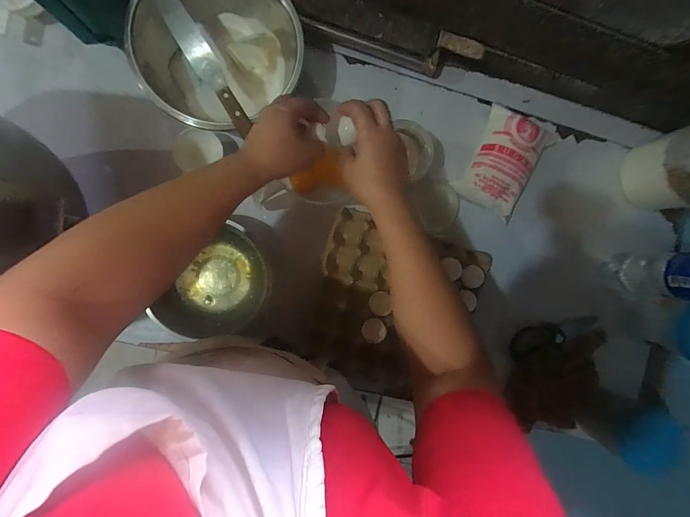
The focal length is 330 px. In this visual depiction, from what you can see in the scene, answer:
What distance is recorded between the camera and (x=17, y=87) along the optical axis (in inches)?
21.78

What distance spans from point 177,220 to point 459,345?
33.0 centimetres

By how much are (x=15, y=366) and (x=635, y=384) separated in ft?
3.24

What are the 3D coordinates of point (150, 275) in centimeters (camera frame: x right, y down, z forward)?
(-18.1, 1.6, 30.7)

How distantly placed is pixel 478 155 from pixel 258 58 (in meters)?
0.42

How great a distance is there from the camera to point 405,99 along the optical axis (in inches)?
24.91

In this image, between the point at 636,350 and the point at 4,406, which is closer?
the point at 4,406

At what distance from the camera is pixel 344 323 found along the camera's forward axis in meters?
0.58

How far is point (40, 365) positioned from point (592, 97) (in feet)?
2.85

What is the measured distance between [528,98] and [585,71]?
9.6 centimetres

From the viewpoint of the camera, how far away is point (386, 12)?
0.54 m

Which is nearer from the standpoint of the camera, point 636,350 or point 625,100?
point 625,100

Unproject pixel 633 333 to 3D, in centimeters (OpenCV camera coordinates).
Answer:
(60.0, 15.7, 69.2)

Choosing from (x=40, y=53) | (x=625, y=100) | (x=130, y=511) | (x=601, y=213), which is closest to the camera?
(x=130, y=511)

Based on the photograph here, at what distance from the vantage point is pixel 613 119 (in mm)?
642

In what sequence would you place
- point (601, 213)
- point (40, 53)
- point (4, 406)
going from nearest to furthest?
1. point (4, 406)
2. point (40, 53)
3. point (601, 213)

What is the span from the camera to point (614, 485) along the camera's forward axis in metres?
0.63

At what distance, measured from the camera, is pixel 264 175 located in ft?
1.29

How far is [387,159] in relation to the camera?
1.300ft

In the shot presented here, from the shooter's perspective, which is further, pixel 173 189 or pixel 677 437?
pixel 677 437

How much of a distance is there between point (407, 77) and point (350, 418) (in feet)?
2.01

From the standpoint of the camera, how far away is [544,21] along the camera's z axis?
51.5 cm

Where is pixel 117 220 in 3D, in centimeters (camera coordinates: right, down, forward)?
(-20.3, -3.4, 29.5)
